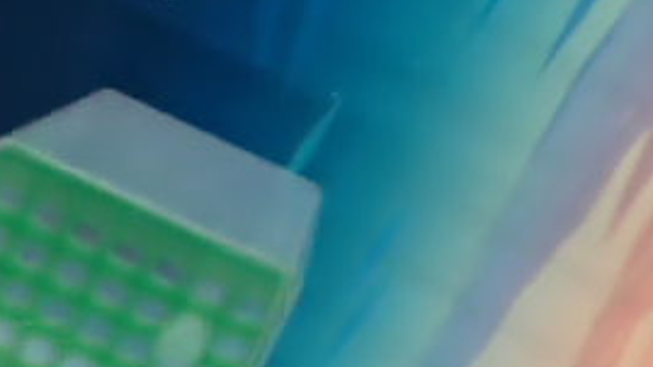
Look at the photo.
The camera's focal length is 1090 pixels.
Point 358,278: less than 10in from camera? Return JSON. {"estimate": false}
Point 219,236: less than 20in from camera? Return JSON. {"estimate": true}
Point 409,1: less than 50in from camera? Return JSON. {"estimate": true}
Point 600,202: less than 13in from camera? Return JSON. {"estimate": false}
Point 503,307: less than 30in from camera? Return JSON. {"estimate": true}
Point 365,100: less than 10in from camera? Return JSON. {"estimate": false}
